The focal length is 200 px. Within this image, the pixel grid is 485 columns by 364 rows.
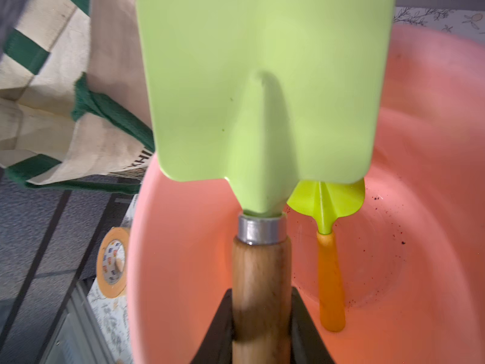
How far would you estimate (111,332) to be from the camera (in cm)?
43.3

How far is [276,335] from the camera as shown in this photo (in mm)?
68

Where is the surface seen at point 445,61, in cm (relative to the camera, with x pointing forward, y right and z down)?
(7.8, 8.5, -4.7)

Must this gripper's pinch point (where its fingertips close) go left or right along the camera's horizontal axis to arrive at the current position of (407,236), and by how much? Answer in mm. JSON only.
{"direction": "right", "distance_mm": 135}

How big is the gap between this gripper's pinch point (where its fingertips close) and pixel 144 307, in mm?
111

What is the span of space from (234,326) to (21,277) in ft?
1.951

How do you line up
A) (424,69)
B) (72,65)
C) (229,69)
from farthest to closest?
(72,65)
(424,69)
(229,69)

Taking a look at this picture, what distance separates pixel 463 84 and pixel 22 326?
80.1 centimetres

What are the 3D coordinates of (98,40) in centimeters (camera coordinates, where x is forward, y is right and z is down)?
(16.4, -10.7, -10.0)

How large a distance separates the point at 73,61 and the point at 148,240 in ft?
0.968

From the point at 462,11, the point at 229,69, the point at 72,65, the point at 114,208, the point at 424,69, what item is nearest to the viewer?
the point at 229,69

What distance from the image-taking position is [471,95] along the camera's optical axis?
0.078 m

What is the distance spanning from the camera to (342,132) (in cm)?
6.5

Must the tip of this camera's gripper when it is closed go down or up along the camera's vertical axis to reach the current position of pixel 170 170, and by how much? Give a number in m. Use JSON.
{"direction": "up", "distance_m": 0.055}

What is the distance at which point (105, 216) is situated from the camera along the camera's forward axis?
0.522m

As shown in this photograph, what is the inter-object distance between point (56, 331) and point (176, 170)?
2.414 feet

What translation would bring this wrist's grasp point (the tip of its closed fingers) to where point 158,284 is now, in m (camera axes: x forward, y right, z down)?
(0.074, -0.075, 0.025)

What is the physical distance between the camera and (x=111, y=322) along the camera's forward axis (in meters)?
0.438

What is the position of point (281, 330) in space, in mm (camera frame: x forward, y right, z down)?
(69, 14, 48)

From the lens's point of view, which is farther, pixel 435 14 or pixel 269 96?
pixel 435 14

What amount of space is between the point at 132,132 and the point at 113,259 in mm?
347

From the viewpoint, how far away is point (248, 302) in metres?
0.068

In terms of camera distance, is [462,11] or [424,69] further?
[462,11]

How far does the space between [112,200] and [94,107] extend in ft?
1.321

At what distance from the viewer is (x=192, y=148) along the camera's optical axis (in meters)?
0.071

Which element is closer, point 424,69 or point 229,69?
point 229,69

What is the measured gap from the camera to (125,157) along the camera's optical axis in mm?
226
